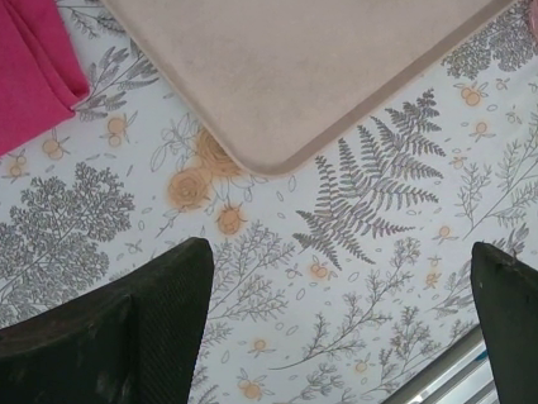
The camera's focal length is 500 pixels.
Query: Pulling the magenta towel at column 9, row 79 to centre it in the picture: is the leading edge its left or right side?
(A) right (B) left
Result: A
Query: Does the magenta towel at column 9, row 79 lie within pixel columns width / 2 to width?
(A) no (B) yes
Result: A
